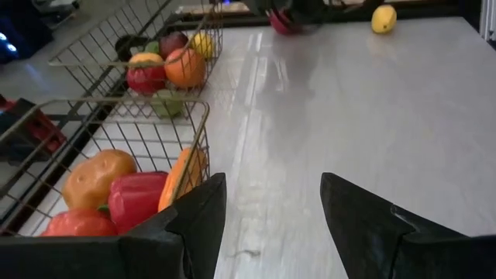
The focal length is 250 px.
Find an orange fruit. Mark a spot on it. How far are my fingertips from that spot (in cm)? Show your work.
Where the fingertips would meet: at (273, 186), depth ≈ 11.0 cm
Orange fruit: at (184, 66), depth ≈ 44.6 cm
Ahead = object depth - fingertip depth = 44.6 - 11.0 = 33.6 cm
Right of the fingertips ≈ -12.7 cm
Down from the fingertips ≈ -15.4 cm
Distance = √(ahead² + right² + down²) = √(33.6² + (-12.7)² + (-15.4)²) = 39.1 cm
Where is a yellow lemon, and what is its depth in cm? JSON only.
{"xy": [202, 43], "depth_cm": 50.8}
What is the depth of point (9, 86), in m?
2.26
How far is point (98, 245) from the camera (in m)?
0.04
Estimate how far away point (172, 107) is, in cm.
43.4
